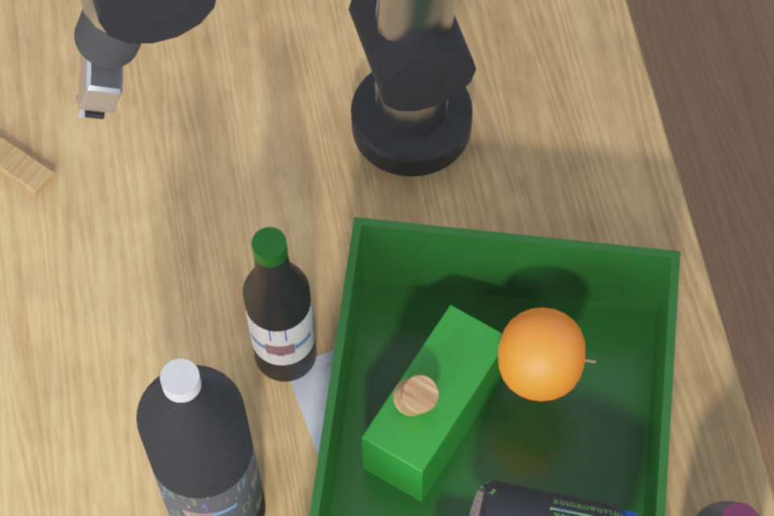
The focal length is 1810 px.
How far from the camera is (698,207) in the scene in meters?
2.72

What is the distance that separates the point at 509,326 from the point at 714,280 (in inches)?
43.87

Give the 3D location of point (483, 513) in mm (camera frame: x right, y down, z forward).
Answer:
(80, 213, 1506)

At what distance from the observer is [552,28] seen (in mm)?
1900

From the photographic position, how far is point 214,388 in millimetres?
1428

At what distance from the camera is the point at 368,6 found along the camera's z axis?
168.6cm

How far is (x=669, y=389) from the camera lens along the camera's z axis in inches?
62.40

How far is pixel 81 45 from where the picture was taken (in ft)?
4.92

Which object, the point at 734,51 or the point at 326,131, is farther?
the point at 734,51

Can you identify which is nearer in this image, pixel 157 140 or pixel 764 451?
pixel 157 140

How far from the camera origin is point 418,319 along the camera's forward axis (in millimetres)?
1747

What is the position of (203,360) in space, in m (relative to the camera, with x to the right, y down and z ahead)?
(-0.176, 0.099, 1.733)

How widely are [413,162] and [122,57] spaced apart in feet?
1.28

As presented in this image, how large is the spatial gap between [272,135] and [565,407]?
415 millimetres

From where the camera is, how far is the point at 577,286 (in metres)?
1.72

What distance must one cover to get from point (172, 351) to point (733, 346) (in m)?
1.13

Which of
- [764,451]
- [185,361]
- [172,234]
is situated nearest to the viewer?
[185,361]
